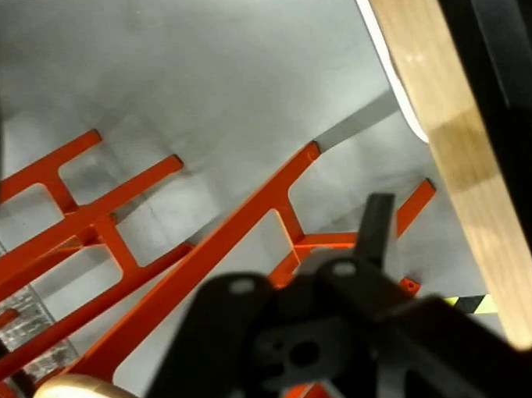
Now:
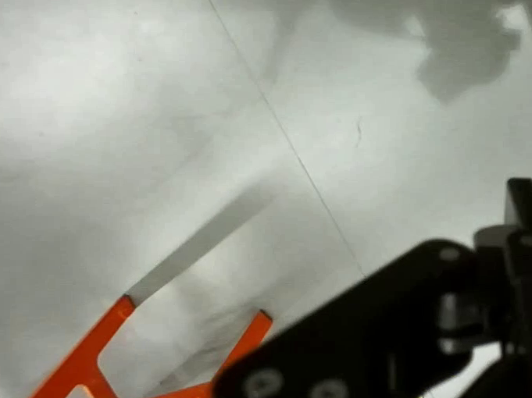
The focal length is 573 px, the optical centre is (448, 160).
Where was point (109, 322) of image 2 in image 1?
[299, 161]
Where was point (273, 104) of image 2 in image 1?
out of view
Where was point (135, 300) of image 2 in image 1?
[321, 147]
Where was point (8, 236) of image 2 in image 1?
[228, 71]
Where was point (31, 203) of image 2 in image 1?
[248, 45]
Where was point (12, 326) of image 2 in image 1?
[225, 148]
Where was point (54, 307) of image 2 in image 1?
[257, 139]
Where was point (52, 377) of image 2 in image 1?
[254, 198]
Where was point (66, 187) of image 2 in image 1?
[276, 35]
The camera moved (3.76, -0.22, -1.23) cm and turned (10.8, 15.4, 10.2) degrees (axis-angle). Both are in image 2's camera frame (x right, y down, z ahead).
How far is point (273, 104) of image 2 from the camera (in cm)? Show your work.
Same point in image 1: out of view, so can't triangulate
Depth ~ 99.6 cm
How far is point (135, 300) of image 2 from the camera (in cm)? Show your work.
Same point in image 1: (321, 147)
Lens distortion: small
Without the rotation = (321, 147) rotated by (-10.8, -15.4, -10.2) degrees = (151, 301)
Disparity in x = 151 - 135 = 16 px
Pixels from centre = 151 - 448 = -297 px
Depth = (focal length * move right - pixels from centre * move ahead) / disparity = (573 * 3.76 - (-297) * (-1.23)) / 16 = (2154.48 - 365.31) / 16 = 1789.17 / 16 = 111.8 cm
